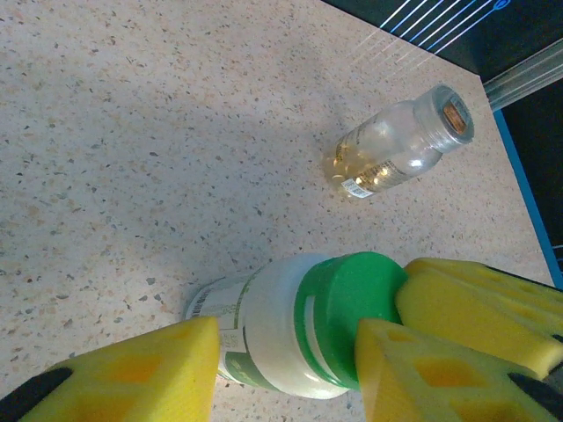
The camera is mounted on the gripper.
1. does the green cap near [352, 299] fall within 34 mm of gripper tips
yep
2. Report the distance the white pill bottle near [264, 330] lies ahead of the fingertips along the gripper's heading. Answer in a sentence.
In the pointing direction, the distance still to close between the jaws and the white pill bottle near [264, 330] is 1.6 cm.
